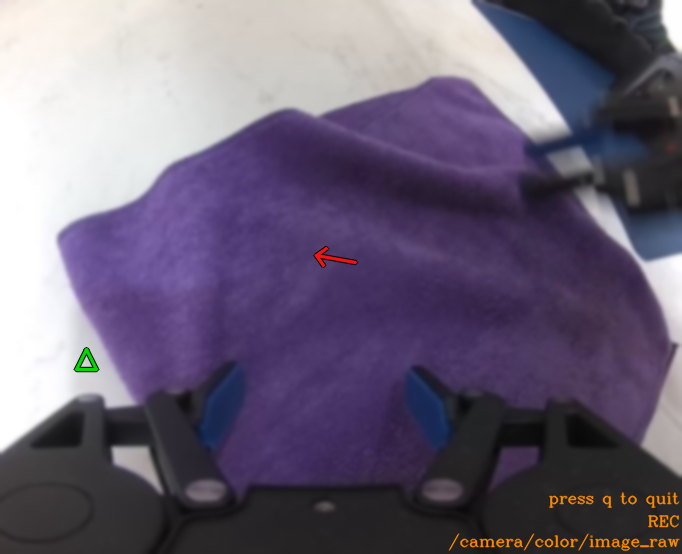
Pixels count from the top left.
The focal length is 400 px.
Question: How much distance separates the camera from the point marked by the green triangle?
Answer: approximately 15.0 centimetres

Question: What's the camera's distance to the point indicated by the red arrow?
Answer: approximately 18.7 centimetres

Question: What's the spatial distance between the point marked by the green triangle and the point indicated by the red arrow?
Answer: approximately 11.7 centimetres

